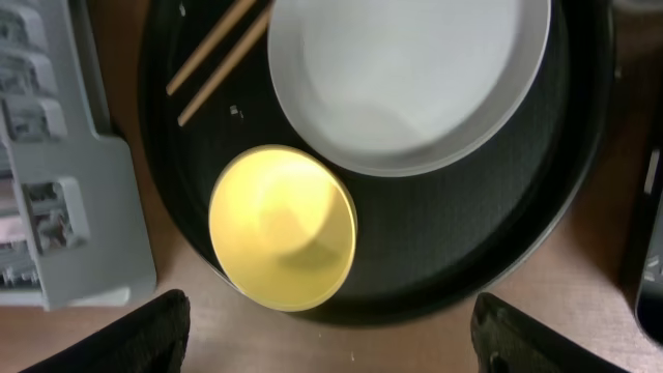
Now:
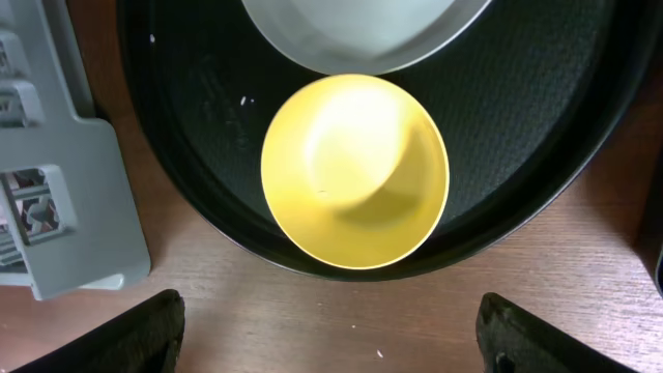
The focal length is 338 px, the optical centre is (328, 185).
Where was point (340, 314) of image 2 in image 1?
[339, 346]
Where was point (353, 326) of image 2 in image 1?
[353, 358]
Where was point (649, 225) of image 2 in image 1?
[629, 265]
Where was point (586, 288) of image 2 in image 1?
[576, 325]
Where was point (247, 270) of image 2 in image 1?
[249, 300]
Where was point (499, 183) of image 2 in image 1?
[492, 222]
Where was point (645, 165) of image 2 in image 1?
[623, 209]
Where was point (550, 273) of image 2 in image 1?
[541, 309]
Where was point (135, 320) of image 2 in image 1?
on the gripper
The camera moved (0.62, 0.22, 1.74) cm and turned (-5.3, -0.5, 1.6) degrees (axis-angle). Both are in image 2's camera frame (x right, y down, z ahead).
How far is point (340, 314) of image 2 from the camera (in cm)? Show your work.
Same point in image 1: (339, 346)
Lens distortion: small
With the camera's turn undone = (339, 346) rotated by (5.3, 0.5, -1.6) degrees = (345, 309)
Parallax in x = 345 - 340 = 5 px, too small to triangulate
Estimated depth ≈ 29.0 cm
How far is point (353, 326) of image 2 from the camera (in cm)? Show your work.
Same point in image 1: (353, 358)
Lens distortion: small
With the camera's turn undone = (353, 358) rotated by (5.3, 0.5, -1.6) degrees = (359, 320)
Parallax in x = 359 - 353 = 6 px, too small to triangulate
Estimated depth ≈ 28.8 cm
